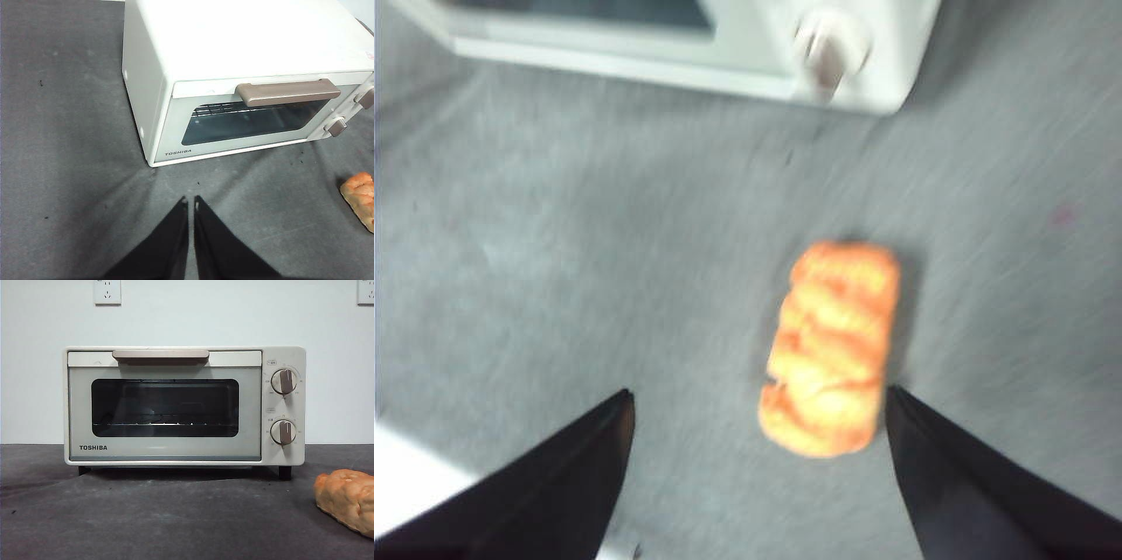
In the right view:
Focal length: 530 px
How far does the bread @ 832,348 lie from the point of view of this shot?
247 mm
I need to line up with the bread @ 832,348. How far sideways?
35 mm to the right
